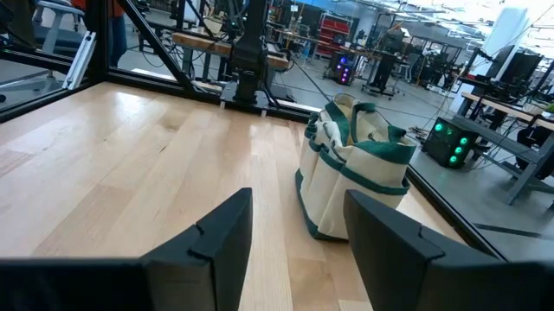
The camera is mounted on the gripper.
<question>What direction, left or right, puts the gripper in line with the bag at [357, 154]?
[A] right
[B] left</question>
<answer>A</answer>
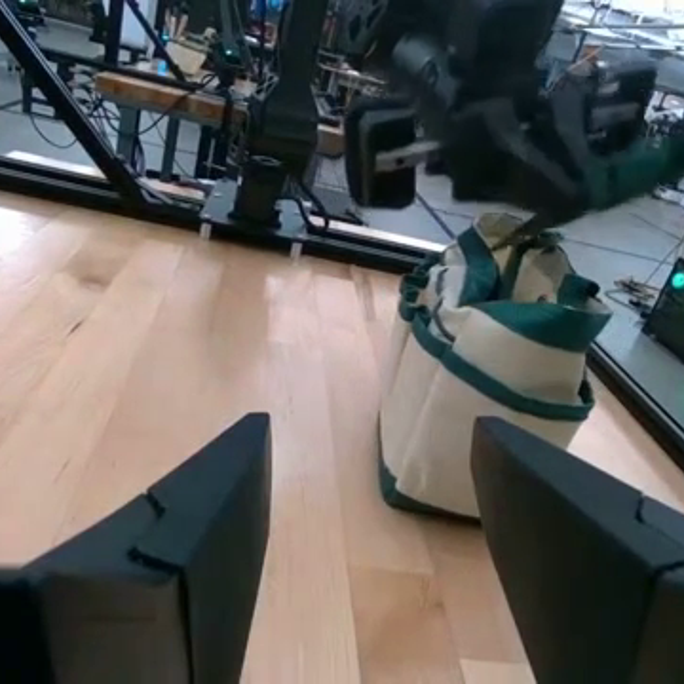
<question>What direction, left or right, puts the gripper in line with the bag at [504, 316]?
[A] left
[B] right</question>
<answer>B</answer>
